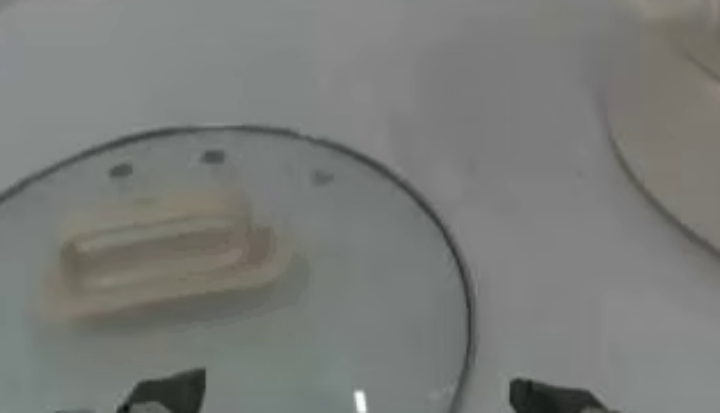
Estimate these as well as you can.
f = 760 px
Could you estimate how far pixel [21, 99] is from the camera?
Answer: I'd estimate 496 millimetres.
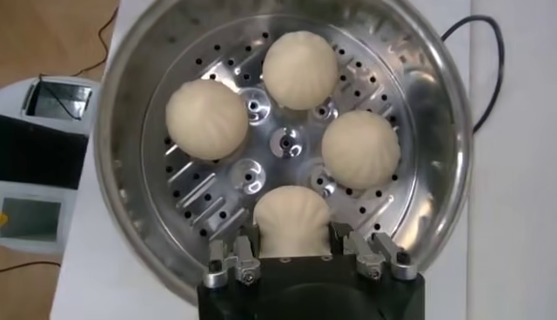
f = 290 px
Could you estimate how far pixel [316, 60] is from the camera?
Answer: I'd estimate 259 millimetres.
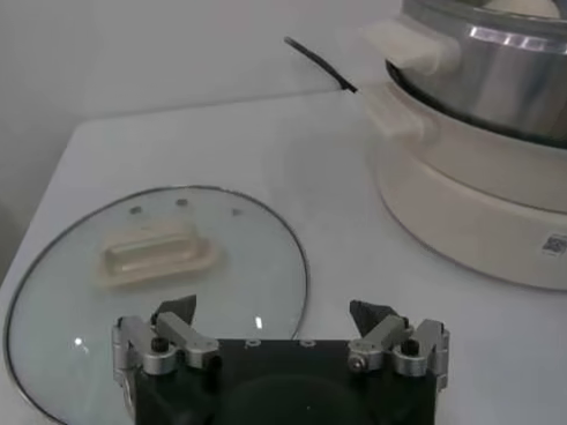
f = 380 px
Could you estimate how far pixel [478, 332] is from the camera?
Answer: I'd estimate 326 millimetres.
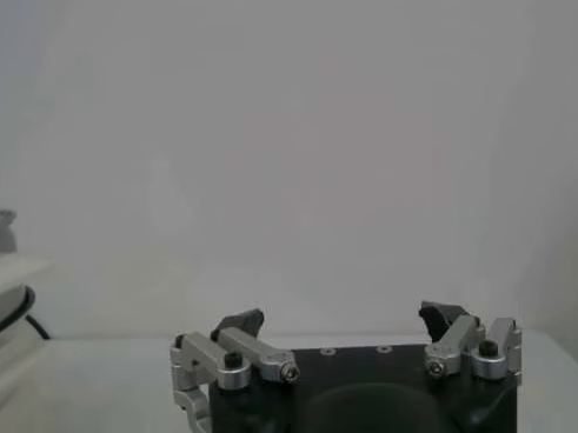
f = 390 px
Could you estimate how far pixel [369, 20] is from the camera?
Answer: I'd estimate 456 millimetres.
